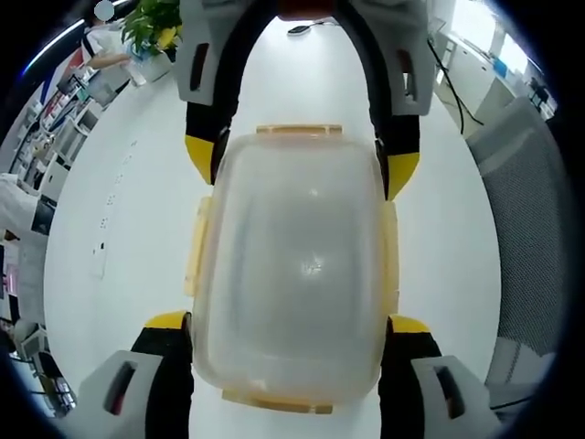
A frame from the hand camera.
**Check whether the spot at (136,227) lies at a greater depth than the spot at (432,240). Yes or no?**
Yes.

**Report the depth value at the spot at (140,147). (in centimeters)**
26.1 centimetres.

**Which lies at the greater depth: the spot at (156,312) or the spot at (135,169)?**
The spot at (135,169).

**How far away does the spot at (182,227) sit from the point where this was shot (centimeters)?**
19.3 centimetres.

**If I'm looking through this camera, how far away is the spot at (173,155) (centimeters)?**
23.4 centimetres.

